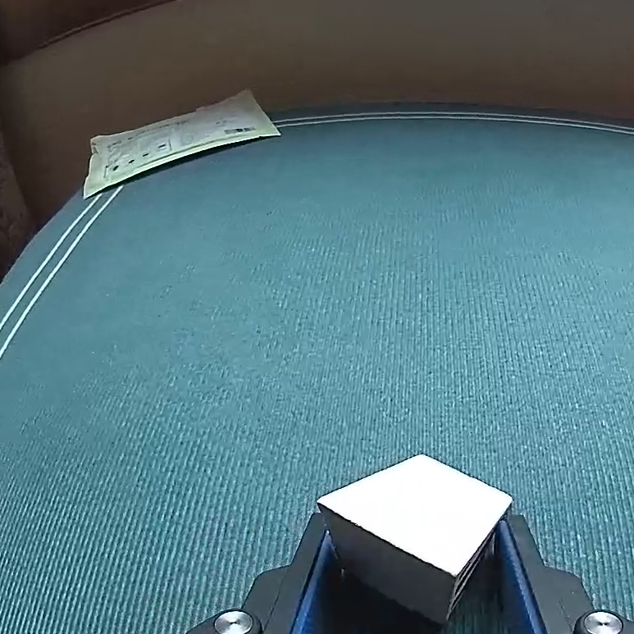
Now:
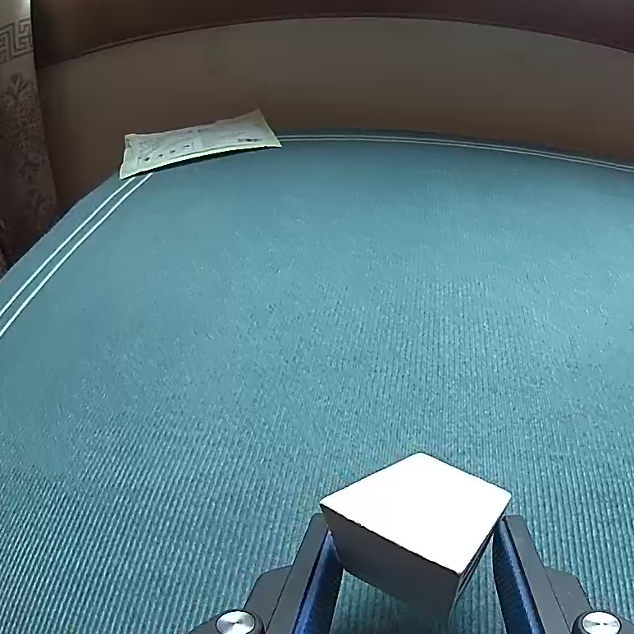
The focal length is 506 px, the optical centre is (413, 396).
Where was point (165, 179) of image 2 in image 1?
[140, 189]
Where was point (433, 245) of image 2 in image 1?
[496, 270]
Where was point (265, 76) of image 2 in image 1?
[249, 49]
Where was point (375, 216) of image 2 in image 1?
[411, 227]
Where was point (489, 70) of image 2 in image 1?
[515, 24]
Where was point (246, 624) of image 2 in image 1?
on the gripper
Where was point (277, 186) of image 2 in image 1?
[277, 190]
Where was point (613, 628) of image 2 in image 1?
on the gripper
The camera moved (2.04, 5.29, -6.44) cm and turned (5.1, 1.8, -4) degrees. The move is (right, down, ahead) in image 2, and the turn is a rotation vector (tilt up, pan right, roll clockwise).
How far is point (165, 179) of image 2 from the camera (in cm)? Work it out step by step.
In image 1: (140, 189)
Lens distortion: too large to triangulate
Estimated depth ≈ 34.4 cm
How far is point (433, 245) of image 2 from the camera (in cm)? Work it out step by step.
In image 1: (496, 270)
Lens distortion: small
With the camera's turn undone = (496, 270) rotated by (-5.1, -1.8, 4) degrees = (485, 323)
Disparity in y = 323 − 245 = 78 px
Pixels from centre = 323 − 396 = -73 px
Depth = (focal length × move down − pixels from centre × move ahead) / disparity = (506 × 5.29 − (-73) × (-6.44)) / 78 = (2676.74 − 470.12) / 78 = 2206.62 / 78 = 28.3 cm
